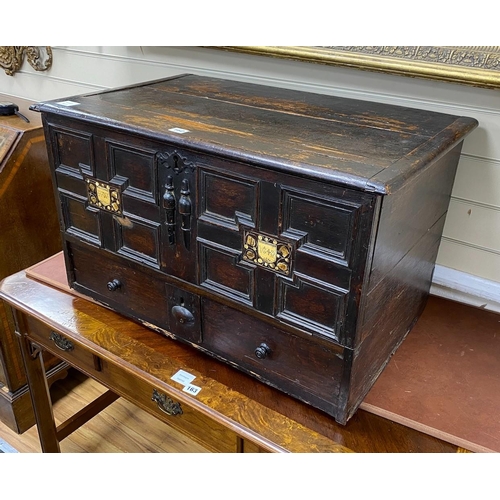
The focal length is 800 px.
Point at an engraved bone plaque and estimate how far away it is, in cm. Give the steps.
Pixel: (267, 252)
Edges: (244, 240), (291, 263)
Size in pixels = √((291 - 244)² + (263 - 240)²) = 52 px
Actual size ≈ 8.4 cm
Depth = focal length × actual size / size in pixels = 800 × 8.4 / 52 = 129.2 cm
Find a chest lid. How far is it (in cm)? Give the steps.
Pixel: (277, 126)
Edges: (37, 105), (451, 147)
Size in pixels = √((451 - 37)² + (147 - 105)²) = 416 px
Actual size ≈ 71.0 cm
Depth = focal length × actual size / size in pixels = 800 × 71.0 / 416 = 136.5 cm
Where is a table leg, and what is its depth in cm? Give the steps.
Pixel: (37, 388)
Edges: (18, 311), (53, 452)
Size in pixels = √((53 - 18)² + (452 - 311)²) = 145 px
Actual size ≈ 33.3 cm
Depth = focal length × actual size / size in pixels = 800 × 33.3 / 145 = 183.7 cm
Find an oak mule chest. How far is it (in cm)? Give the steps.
Pixel: (257, 222)
Edges: (53, 165), (431, 270)
Size in pixels = √((431 - 53)² + (270 - 165)²) = 392 px
Actual size ≈ 66.2 cm
Depth = focal length × actual size / size in pixels = 800 × 66.2 / 392 = 135.1 cm
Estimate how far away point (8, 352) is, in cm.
200.4
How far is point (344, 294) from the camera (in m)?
1.23
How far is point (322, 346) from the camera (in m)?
1.30
